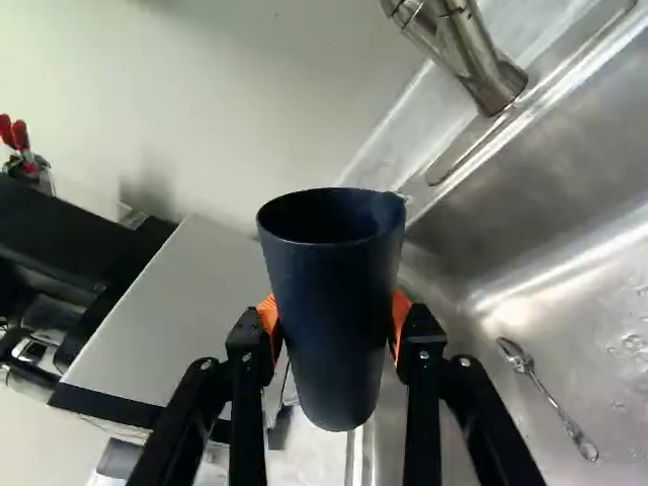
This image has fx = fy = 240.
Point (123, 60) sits 15 in from the camera.
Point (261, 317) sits 6 in from the camera.
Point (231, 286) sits 19 in from the camera.
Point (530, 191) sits 12 in from the camera.
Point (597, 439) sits 10 in from the camera.
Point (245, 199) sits 22 in from the camera.
